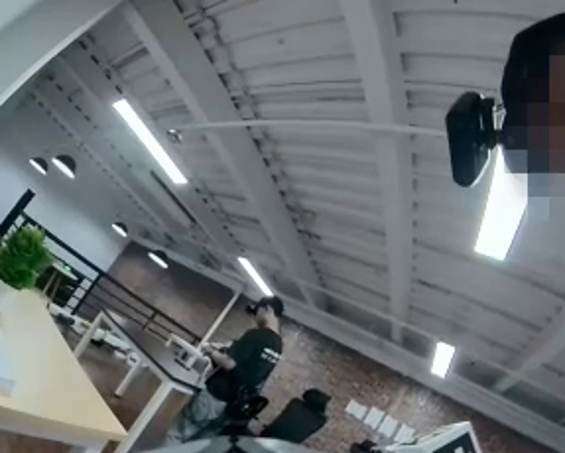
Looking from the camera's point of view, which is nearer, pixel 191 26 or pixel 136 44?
pixel 191 26

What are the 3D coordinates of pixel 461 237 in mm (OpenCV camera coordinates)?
(1609, 45, 2555)

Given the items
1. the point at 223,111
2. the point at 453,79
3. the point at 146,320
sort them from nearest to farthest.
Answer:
1. the point at 453,79
2. the point at 223,111
3. the point at 146,320

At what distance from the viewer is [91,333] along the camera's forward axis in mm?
2113

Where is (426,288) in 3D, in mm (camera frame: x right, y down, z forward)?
(1728, 681, 3394)

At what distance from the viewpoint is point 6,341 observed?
1.740ft

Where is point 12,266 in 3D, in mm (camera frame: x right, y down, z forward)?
(-796, 83, 671)

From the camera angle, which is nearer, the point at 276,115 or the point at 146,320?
the point at 276,115

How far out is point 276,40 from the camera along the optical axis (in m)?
2.10

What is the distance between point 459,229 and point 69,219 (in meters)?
5.66

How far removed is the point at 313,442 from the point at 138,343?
11.272 feet

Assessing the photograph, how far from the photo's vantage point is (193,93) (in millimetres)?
2456

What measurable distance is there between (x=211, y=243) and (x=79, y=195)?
263.1cm

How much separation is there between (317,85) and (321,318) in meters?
3.68

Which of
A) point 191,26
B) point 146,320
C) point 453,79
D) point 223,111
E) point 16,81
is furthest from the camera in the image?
point 146,320

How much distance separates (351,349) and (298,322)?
3.299 ft

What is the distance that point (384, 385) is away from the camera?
163.47 inches

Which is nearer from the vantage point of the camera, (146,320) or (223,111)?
(223,111)

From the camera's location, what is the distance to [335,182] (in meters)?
2.99

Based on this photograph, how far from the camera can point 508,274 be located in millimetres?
2486

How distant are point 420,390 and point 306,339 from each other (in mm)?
2013

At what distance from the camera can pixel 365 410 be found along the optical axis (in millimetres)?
3954

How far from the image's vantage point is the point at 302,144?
2854 millimetres
